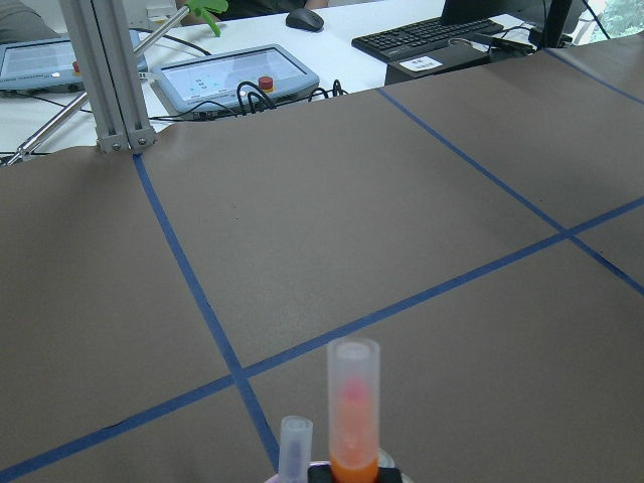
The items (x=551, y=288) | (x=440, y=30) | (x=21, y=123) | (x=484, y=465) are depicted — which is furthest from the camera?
(x=440, y=30)

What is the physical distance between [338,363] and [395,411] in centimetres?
21.9

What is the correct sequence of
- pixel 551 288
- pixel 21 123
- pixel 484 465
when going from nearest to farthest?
pixel 484 465 → pixel 551 288 → pixel 21 123

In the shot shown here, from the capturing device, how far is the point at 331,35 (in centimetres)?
120.2

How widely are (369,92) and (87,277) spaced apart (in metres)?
0.52

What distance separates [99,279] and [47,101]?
63.1 centimetres

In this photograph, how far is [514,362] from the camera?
0.40m

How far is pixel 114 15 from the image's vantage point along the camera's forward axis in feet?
1.66

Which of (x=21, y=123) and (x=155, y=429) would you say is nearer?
(x=155, y=429)

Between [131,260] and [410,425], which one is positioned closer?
[410,425]

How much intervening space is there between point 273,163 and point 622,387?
1.450 feet

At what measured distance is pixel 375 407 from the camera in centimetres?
17.2

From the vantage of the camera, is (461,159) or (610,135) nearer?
(461,159)

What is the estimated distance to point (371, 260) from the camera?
0.48m

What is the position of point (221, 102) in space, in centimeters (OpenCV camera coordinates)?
(-18.6, -26.3, 86.7)

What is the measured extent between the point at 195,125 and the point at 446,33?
0.83 m

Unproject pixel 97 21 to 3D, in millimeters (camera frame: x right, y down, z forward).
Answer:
(-243, -240, 502)

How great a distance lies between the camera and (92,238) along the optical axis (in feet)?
1.60

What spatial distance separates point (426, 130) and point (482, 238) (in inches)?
9.18

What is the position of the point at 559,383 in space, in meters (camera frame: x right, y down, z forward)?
(0.199, 0.117, 0.389)

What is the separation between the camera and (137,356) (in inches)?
15.34

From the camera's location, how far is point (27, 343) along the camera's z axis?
393 mm

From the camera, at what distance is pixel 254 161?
60.6 cm
